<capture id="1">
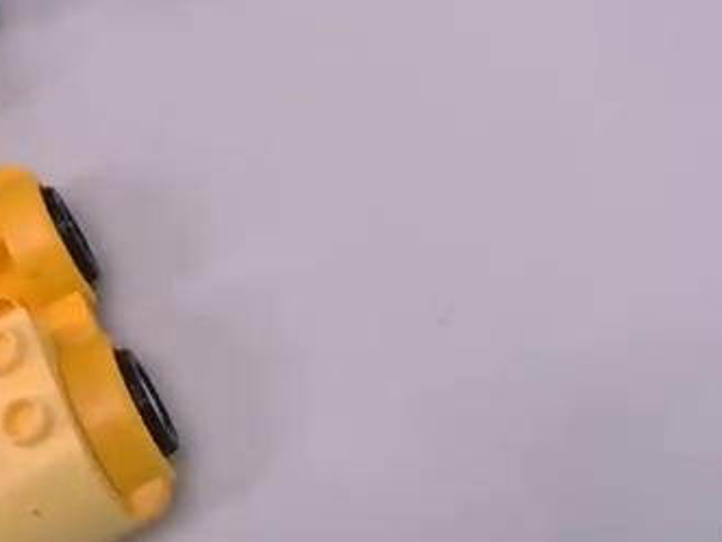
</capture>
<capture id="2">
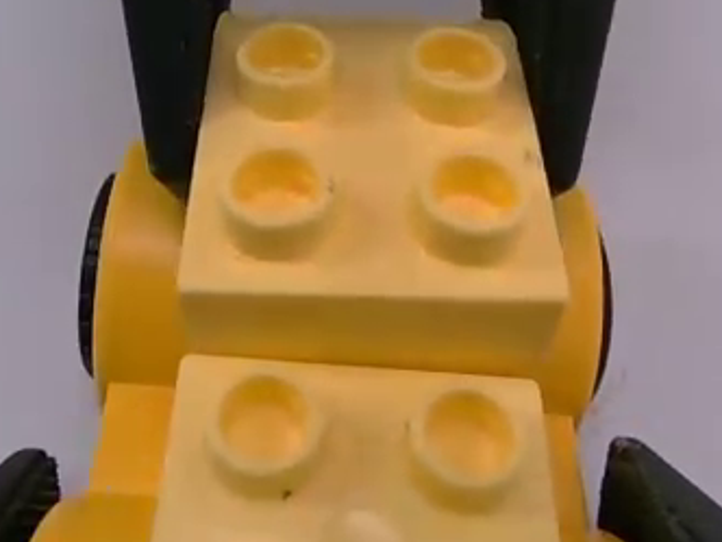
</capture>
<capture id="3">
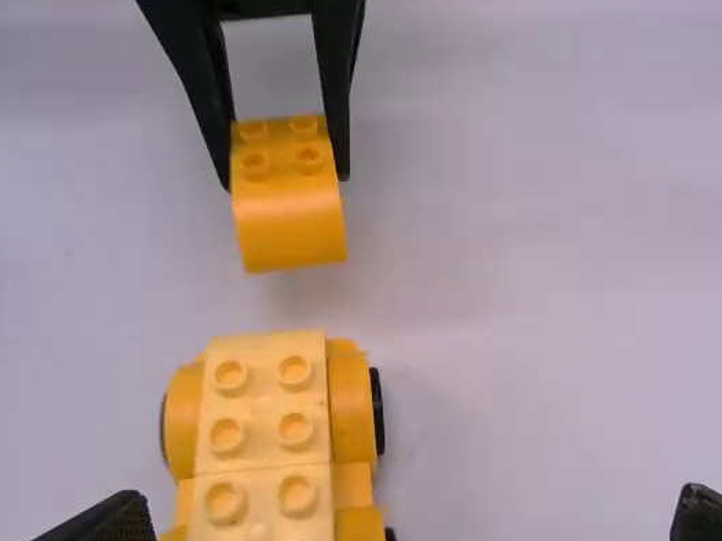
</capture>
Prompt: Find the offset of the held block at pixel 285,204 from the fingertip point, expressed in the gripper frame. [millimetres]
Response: left: 37; up: 34; forward: 88

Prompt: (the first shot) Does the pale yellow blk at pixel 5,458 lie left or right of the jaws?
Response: left

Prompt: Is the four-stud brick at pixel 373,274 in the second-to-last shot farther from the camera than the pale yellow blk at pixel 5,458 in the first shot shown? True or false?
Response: False.

